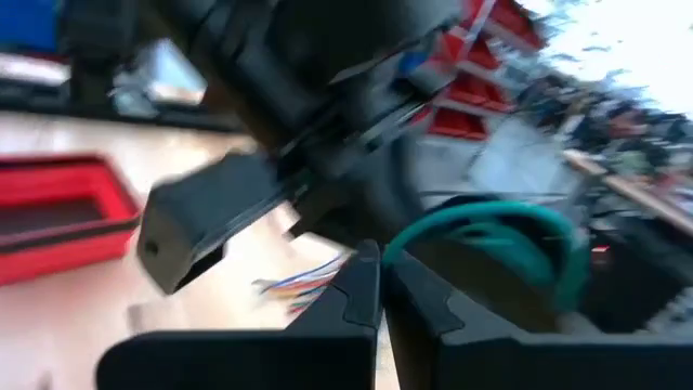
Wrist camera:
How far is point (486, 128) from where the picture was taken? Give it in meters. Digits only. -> 3.673
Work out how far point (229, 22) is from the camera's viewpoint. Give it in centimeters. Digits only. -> 14.5
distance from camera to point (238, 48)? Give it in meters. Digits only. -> 0.145
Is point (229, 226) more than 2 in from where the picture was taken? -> yes
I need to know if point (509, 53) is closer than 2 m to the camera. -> no
